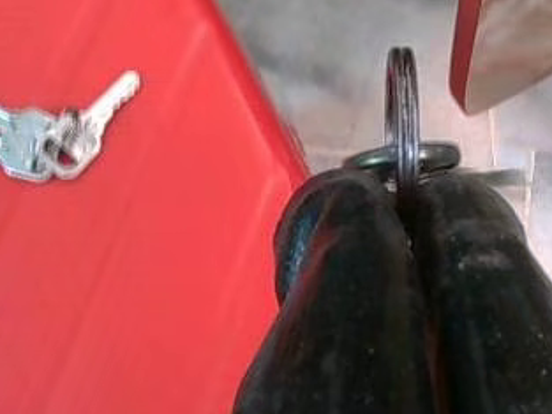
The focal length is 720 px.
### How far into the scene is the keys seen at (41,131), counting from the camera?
28.3 centimeters

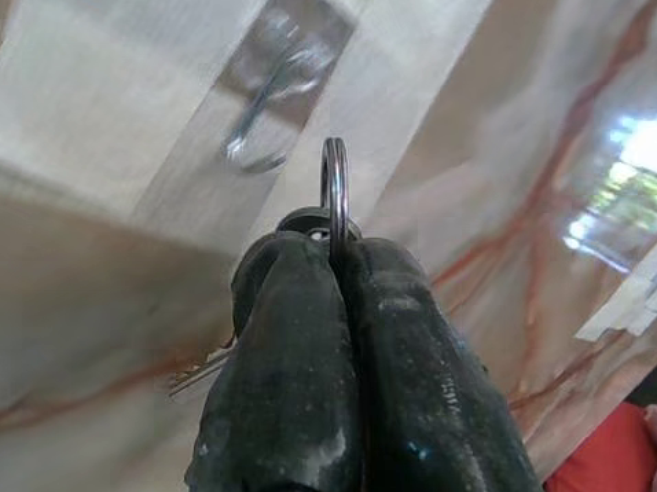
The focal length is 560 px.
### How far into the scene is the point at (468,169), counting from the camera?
16.0 centimeters

